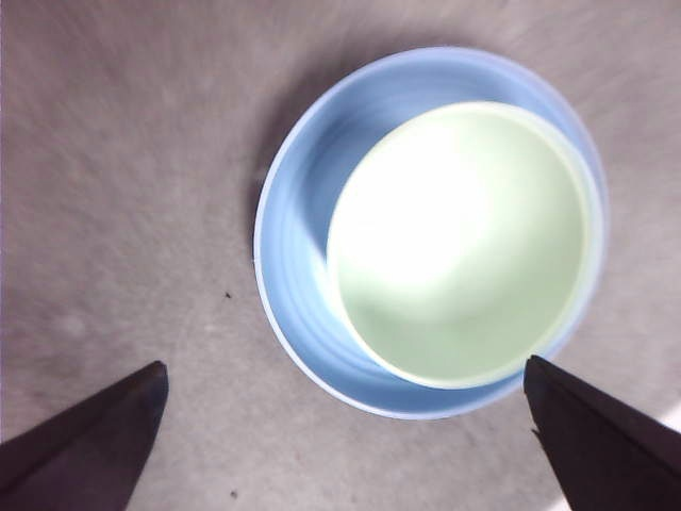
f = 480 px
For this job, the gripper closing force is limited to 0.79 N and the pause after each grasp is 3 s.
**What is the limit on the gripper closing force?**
0.79 N

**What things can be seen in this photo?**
A pale green round dish inside a blue one, a mottled surface, and two dark gripper fingers.

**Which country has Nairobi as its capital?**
Kenya

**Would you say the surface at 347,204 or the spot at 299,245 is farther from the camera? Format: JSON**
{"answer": "spot at 299,245"}

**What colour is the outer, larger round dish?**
Light blue

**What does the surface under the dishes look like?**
It is a mottled grey-brown with a few small dark specks.

